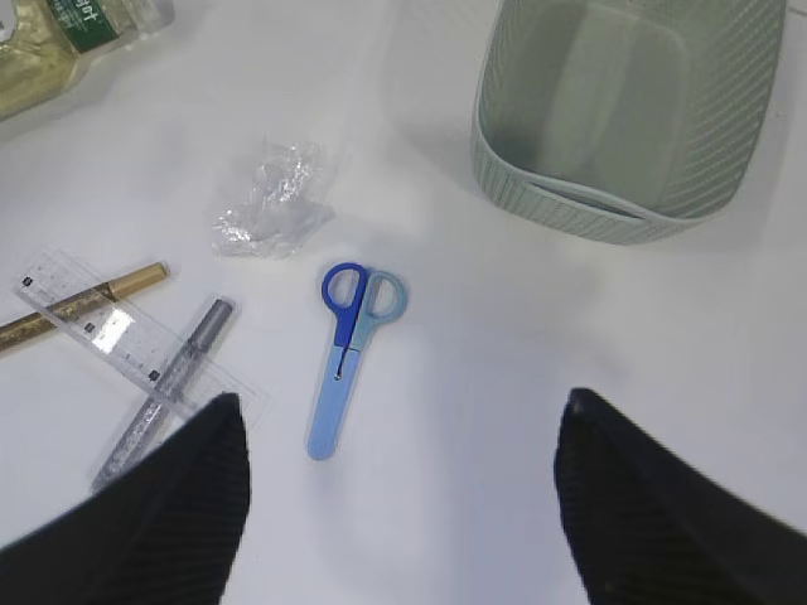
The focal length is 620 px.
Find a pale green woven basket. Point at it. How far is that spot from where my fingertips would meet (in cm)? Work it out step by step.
Where the fingertips would meet: at (399, 408), depth ≈ 12.1 cm
Pale green woven basket: at (631, 114), depth ≈ 43.7 cm
Ahead = object depth − fingertip depth = 43.7 − 12.1 = 31.6 cm
Right of the fingertips ≈ 15.9 cm
Down from the fingertips ≈ -14.1 cm
Total distance = √(ahead² + right² + down²) = √(31.6² + 15.9² + (-14.1)²) = 38.1 cm
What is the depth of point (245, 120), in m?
0.434
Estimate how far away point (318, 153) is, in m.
0.428
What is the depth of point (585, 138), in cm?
43.3
